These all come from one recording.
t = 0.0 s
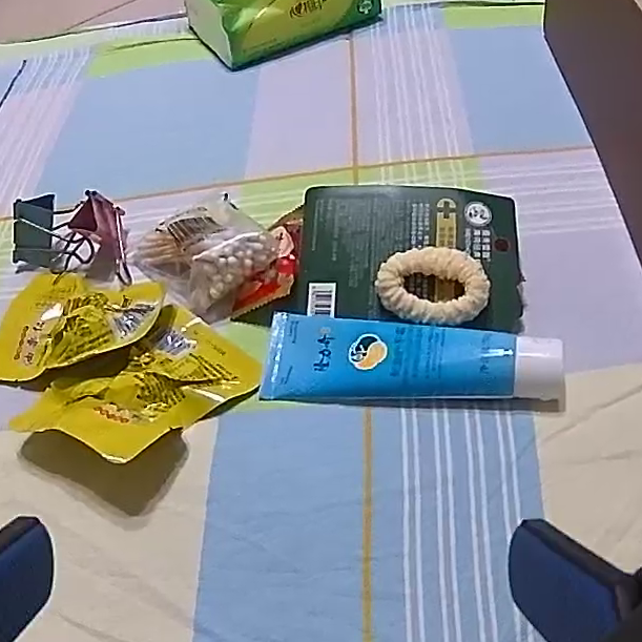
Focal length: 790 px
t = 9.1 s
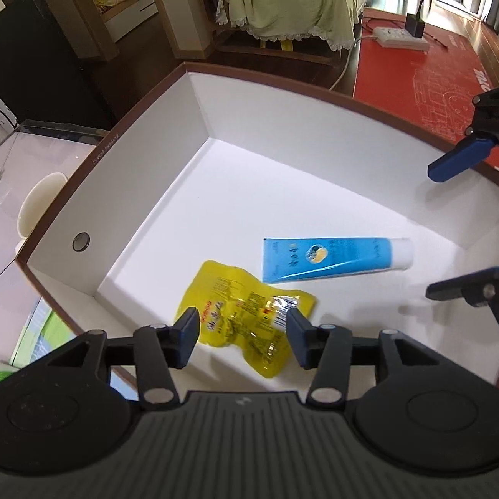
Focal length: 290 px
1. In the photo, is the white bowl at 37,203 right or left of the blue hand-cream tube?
Left.
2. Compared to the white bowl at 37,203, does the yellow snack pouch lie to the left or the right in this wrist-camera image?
Right.
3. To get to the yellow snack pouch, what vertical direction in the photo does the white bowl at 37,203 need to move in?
Down.
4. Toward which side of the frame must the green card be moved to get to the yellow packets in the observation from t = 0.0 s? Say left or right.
Left.
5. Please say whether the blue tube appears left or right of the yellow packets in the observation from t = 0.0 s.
Right.
